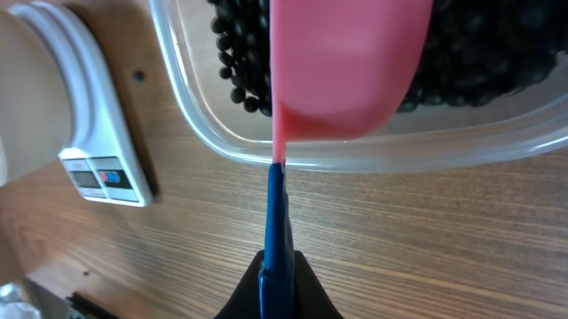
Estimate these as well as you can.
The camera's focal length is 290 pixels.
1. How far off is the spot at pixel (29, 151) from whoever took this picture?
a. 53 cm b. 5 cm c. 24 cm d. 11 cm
c
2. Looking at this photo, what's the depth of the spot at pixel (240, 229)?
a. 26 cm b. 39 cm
a
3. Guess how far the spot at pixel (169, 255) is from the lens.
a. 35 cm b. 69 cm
a
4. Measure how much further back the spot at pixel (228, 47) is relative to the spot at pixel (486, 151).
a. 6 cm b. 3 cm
a
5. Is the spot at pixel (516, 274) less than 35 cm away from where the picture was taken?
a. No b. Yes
b
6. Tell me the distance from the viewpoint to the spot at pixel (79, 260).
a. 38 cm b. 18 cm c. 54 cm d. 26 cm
c
